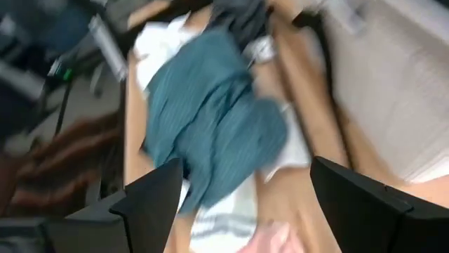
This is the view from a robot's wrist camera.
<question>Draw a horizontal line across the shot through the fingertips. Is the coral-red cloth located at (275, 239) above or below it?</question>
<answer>below</answer>
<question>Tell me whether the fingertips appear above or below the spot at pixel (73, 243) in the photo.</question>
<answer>above</answer>
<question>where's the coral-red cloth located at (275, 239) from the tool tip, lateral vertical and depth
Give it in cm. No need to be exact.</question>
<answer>right: 5; down: 17; forward: 12</answer>
